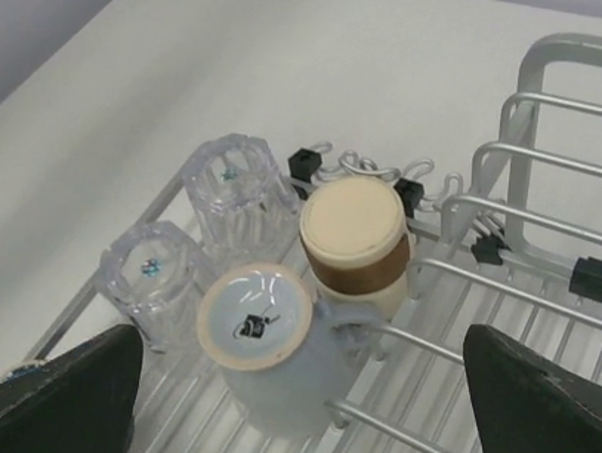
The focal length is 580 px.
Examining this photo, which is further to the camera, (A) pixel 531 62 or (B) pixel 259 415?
(B) pixel 259 415

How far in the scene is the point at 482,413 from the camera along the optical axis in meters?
0.131

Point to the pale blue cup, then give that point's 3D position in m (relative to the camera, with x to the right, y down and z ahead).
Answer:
(272, 342), at (-0.015, 0.062, 0.308)

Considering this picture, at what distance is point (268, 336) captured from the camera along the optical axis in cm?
31.3

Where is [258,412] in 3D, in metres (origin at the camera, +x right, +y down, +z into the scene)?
(-0.026, 0.113, 0.348)

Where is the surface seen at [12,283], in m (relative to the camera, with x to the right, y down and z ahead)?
(-0.278, 0.055, 0.560)

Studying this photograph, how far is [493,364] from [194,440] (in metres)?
0.345

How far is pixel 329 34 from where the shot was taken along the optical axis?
0.677 metres

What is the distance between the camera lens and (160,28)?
0.765 m

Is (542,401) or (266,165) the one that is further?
(266,165)

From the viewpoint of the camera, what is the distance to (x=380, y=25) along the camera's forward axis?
2.189 feet

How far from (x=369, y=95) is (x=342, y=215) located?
28.4 centimetres

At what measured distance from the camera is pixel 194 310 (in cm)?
36.3

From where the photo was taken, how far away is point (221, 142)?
40.8 cm

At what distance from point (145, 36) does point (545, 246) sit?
1.852ft

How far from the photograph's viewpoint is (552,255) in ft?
1.189

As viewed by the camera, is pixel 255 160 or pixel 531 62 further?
pixel 255 160

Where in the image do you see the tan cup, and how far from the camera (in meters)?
(355, 239), 0.343 meters

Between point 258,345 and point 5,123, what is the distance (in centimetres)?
56.4
